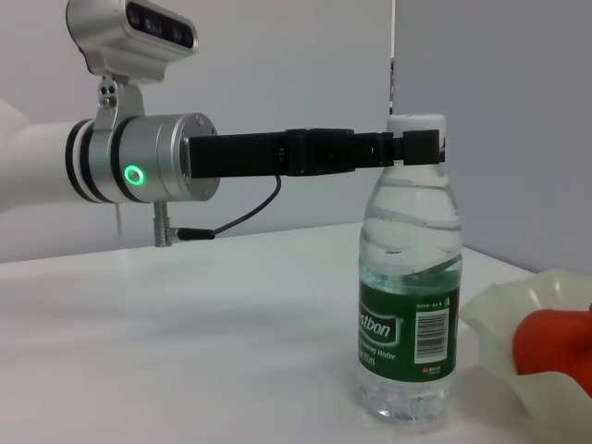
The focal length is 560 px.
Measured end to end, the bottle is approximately 17.0 centimetres.
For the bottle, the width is 5.5 centimetres.
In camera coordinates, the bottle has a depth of 30.1 centimetres.
